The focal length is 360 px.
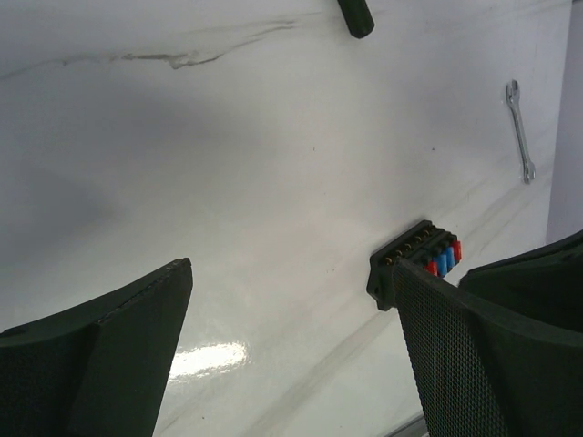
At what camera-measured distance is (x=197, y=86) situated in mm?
191

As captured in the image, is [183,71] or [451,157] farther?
[451,157]

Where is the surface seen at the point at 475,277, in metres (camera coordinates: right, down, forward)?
(0.131, 0.041, 0.254)

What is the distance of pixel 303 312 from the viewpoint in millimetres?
255

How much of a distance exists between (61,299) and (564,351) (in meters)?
0.178

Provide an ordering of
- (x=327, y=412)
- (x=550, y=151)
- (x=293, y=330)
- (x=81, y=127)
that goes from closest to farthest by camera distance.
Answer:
1. (x=81, y=127)
2. (x=293, y=330)
3. (x=327, y=412)
4. (x=550, y=151)

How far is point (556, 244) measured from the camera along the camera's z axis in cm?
23.2

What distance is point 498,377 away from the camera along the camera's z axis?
7.2cm

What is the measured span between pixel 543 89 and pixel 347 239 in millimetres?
528

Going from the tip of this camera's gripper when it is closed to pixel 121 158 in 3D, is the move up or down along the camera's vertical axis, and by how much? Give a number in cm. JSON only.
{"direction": "up", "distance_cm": 4.7}

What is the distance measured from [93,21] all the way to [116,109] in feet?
0.126

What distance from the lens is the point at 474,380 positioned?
82 mm

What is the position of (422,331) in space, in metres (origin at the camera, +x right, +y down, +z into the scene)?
(0.042, 0.036, 0.115)

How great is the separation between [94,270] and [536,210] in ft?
2.194

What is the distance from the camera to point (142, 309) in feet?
0.341

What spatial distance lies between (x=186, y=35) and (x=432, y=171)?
26.8 centimetres

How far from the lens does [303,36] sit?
23.7 centimetres

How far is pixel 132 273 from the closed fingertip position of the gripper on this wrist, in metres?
0.078

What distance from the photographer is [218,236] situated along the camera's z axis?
0.206m

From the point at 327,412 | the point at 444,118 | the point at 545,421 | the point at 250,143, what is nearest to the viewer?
the point at 545,421

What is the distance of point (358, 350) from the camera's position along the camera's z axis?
0.985 feet

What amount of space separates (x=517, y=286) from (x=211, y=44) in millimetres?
239

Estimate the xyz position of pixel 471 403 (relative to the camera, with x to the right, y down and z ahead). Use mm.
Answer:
(42, 43, 83)

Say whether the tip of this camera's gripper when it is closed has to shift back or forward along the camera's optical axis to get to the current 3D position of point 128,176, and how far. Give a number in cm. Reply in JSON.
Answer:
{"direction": "forward", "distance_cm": 2.2}

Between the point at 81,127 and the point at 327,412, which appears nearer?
the point at 81,127

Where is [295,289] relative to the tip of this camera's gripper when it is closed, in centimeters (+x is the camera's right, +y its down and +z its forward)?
(0.9, 3.0, 9.8)

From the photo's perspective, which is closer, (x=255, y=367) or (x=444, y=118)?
(x=255, y=367)
